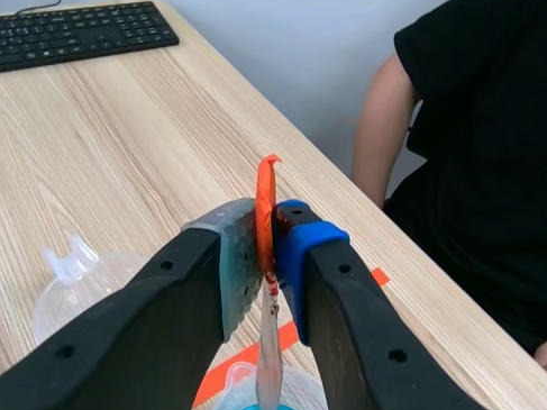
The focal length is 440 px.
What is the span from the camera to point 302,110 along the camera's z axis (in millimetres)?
927

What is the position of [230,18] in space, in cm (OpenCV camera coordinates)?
(-7.7, -34.0, 80.8)

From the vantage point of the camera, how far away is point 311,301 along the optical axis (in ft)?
0.32

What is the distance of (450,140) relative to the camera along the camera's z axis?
0.65m

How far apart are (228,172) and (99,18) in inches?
14.34

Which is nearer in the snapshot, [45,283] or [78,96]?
[45,283]

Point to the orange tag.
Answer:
(267, 201)

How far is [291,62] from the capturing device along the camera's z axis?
85.3 centimetres

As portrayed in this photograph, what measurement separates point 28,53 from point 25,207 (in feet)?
0.89

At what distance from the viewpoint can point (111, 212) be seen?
481 millimetres

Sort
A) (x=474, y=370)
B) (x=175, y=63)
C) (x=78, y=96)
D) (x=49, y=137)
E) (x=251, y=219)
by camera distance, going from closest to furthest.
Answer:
(x=251, y=219), (x=474, y=370), (x=49, y=137), (x=78, y=96), (x=175, y=63)

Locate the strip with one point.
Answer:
(267, 371)

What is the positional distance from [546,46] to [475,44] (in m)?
0.09

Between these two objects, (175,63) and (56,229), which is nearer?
(56,229)

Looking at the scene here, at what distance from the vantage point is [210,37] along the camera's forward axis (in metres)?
0.84

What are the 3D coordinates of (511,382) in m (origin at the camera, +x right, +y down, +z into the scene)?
(0.231, 0.173, 0.405)

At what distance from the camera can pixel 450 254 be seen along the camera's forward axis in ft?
2.10

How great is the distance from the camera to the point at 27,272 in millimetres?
423

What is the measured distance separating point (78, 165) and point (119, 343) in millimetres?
498
